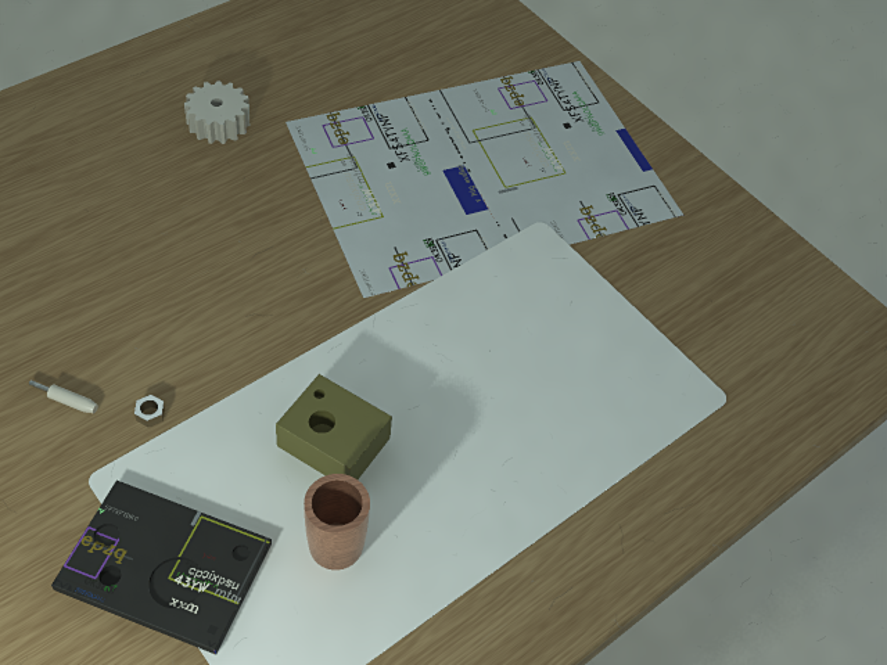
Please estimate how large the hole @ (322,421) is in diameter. Roughly 0.019 m
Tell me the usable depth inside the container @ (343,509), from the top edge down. Roughly 0.058 m
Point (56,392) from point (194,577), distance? Roughly 0.179 m
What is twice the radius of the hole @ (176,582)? Roughly 0.036 m
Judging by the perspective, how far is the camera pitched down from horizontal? Roughly 54°
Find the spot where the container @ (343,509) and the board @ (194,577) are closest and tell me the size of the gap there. Roughly 0.024 m
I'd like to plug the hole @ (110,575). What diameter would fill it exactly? Roughly 0.014 m
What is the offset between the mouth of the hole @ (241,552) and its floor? Roughly 0.003 m
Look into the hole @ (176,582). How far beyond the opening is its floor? Roughly 0.003 m
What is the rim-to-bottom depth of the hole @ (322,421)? Roughly 0.019 m
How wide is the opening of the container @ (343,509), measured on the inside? Roughly 0.033 m
